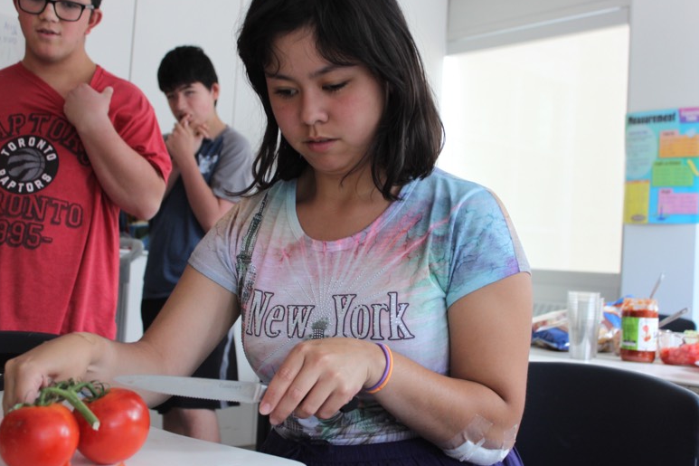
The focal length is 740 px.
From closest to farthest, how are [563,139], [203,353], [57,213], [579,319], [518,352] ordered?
[518,352] → [203,353] → [57,213] → [579,319] → [563,139]

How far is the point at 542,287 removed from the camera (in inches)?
186

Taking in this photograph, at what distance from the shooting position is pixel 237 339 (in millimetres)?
3599

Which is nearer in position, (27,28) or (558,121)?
(27,28)

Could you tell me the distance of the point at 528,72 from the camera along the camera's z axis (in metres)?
4.82

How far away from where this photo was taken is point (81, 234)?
1.68 meters

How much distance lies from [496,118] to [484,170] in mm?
369

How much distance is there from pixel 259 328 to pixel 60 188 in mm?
830

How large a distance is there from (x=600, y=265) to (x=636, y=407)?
131 inches

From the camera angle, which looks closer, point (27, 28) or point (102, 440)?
point (102, 440)

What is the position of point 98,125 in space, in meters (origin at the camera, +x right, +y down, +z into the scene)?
(-0.55, -0.24, 1.63)

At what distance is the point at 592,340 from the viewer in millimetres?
2065

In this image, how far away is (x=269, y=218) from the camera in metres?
1.15

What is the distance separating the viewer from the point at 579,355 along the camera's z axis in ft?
6.78

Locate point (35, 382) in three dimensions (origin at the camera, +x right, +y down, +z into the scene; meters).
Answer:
(-0.36, 0.17, 0.85)

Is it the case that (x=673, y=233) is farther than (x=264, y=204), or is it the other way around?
(x=673, y=233)

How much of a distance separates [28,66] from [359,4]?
1092 mm

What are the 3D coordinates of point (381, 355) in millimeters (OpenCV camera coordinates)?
(35, 135, 821)

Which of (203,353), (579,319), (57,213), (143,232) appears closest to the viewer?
(203,353)

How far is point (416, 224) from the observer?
104cm

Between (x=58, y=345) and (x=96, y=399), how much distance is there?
149 millimetres

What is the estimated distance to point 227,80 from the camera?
3766mm

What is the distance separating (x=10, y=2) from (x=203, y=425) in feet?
6.05
